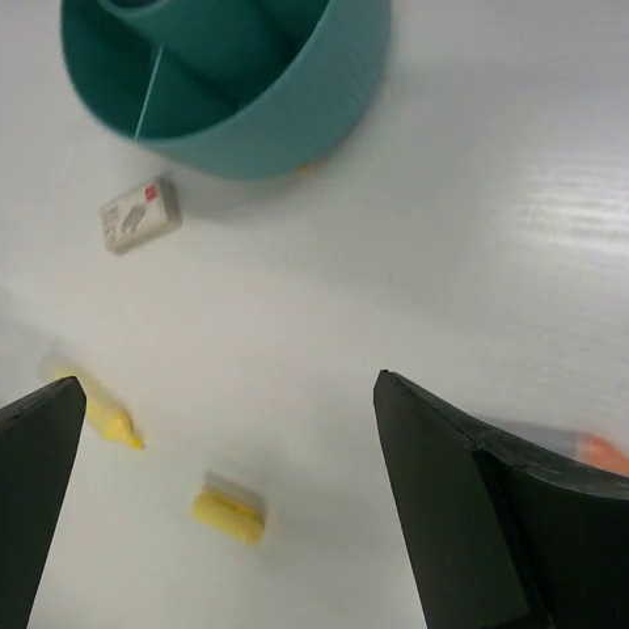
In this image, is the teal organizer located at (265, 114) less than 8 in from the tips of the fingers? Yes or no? Yes.
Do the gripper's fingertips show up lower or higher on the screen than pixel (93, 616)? Higher.
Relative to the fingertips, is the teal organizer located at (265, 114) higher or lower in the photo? Higher.
